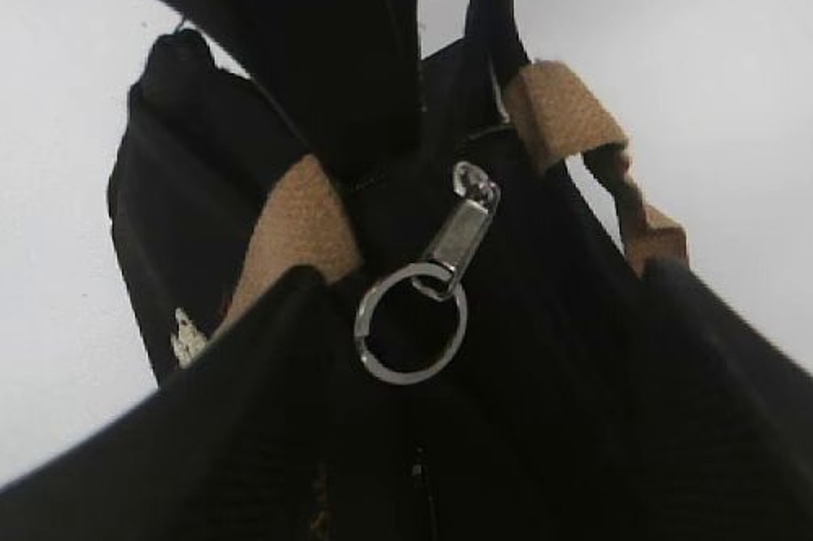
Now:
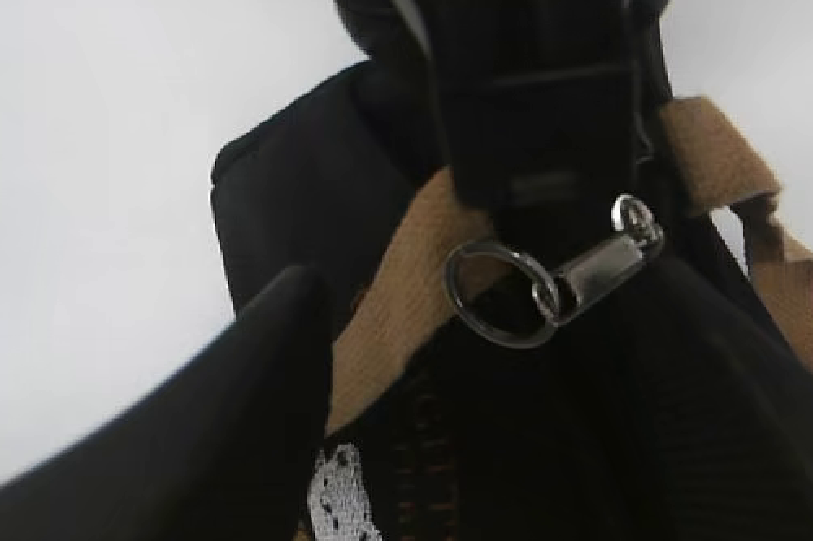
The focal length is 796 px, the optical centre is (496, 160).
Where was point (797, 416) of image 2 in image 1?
on the gripper
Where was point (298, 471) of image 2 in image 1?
on the gripper
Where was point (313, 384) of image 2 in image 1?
on the gripper
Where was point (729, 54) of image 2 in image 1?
[635, 53]
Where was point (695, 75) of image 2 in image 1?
[604, 75]
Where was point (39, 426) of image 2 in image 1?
out of view
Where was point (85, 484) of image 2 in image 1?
on the gripper
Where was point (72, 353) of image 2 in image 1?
[7, 395]
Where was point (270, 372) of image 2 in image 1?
on the gripper
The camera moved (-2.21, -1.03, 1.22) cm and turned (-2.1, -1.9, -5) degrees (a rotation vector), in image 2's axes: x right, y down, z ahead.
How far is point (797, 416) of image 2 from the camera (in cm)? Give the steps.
Same point in image 1: it moves with the camera, so can't triangulate
Estimated depth ≈ 7.9 cm
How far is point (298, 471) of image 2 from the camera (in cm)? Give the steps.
Same point in image 1: it moves with the camera, so can't triangulate
Estimated depth ≈ 10.2 cm
